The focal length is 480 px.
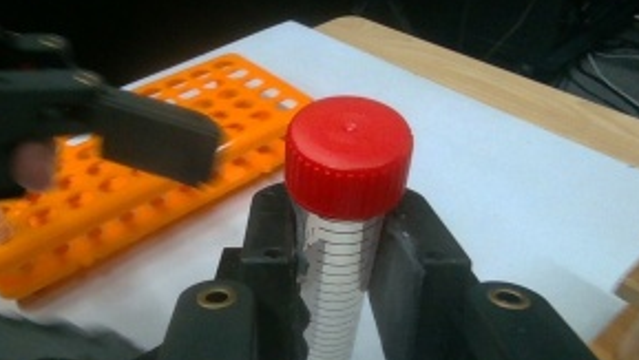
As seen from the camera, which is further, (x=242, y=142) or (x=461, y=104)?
(x=461, y=104)

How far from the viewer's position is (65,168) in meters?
0.305

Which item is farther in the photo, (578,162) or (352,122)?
(578,162)

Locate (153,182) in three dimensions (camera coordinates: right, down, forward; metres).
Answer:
(-0.103, 0.001, 0.292)

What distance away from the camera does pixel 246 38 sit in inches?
22.11

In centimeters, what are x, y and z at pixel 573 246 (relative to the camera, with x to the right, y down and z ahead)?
(15.4, 4.1, 30.0)

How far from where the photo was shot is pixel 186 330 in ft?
0.171

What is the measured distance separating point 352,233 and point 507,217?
274mm

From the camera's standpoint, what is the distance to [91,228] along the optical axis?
0.275 metres

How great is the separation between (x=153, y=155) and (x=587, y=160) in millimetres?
323

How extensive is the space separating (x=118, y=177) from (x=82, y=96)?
0.556 ft

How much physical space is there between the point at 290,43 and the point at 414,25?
113.9 cm

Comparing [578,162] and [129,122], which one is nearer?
[129,122]

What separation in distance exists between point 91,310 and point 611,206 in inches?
13.17

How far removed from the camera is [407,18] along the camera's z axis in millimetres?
1580

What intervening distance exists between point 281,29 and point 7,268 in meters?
0.415

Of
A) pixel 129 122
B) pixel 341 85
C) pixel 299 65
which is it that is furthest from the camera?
pixel 299 65

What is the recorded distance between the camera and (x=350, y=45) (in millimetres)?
532

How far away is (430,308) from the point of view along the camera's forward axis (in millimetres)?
69

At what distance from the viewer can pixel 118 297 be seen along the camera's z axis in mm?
283

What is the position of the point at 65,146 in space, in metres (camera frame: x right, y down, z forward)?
(-0.177, -0.023, 0.323)

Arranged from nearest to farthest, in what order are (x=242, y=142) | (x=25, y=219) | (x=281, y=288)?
1. (x=281, y=288)
2. (x=25, y=219)
3. (x=242, y=142)

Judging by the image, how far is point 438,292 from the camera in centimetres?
6.8
